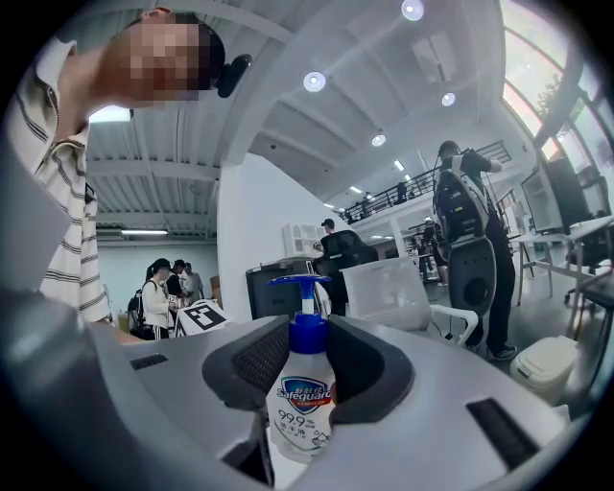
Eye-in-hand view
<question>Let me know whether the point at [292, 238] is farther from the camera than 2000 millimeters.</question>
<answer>yep</answer>
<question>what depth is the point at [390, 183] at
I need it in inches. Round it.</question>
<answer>220 inches</answer>
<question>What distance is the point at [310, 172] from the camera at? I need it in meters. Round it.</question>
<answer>6.30 meters</answer>
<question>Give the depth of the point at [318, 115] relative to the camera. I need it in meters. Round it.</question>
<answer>4.03 meters</answer>
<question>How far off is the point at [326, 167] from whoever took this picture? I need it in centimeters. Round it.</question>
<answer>618 centimeters</answer>
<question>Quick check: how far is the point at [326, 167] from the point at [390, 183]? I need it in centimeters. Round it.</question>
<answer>297 centimeters</answer>
